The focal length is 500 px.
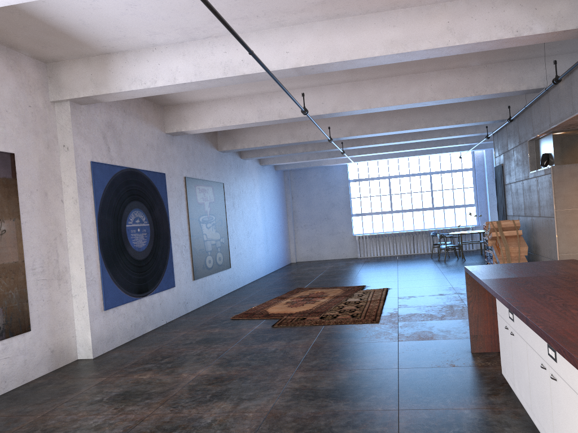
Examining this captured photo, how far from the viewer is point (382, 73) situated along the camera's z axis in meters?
8.37

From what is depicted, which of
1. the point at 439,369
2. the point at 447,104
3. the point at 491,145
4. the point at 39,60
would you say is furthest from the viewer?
the point at 491,145

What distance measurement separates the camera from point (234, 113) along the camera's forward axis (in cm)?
917

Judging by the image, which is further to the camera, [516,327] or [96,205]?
[96,205]

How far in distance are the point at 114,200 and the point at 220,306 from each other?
3.49m

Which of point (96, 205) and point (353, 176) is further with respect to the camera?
point (353, 176)

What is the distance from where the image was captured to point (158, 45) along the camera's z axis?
20.7 feet

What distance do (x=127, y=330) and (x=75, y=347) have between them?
95 cm

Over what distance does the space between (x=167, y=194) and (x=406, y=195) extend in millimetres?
11418

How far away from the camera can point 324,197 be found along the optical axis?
63.1 ft

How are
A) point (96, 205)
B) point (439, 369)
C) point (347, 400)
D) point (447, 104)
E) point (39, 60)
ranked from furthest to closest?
point (447, 104), point (96, 205), point (39, 60), point (439, 369), point (347, 400)

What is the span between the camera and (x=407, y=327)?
7.01 m

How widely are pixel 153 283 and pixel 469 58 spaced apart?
637cm

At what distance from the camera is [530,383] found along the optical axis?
3.43m

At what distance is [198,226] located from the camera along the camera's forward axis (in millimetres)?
10607

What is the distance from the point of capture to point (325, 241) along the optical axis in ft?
63.3

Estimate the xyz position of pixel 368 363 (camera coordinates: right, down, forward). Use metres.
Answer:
(0.64, 1.49, 5.47)

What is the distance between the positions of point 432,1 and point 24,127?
5077mm

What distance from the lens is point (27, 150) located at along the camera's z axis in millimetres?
6135

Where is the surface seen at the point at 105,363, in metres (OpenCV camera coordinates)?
(-2.62, 1.75, 6.39)

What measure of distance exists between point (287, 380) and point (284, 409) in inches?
31.0

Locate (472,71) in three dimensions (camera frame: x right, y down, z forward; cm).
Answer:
(273, -263, 843)

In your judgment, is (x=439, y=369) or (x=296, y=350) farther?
(x=296, y=350)
